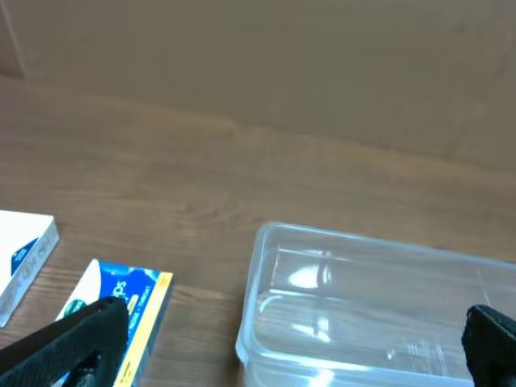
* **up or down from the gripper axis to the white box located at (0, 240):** down
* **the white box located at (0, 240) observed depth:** 33.2 cm
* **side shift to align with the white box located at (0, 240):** left by 27.9 cm
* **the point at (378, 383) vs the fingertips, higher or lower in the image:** lower
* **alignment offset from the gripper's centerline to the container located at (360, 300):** right by 7.7 cm and down by 22.2 cm
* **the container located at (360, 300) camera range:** 41.1 cm
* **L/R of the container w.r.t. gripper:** right
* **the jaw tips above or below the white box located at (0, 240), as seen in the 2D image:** below
